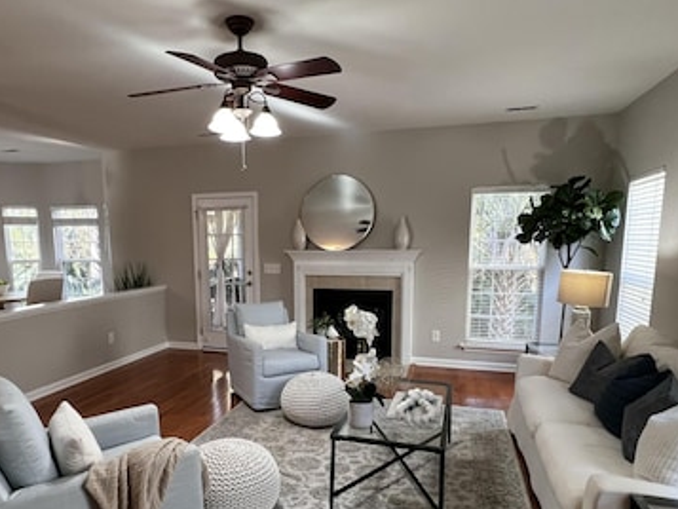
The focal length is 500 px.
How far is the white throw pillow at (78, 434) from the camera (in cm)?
207.8
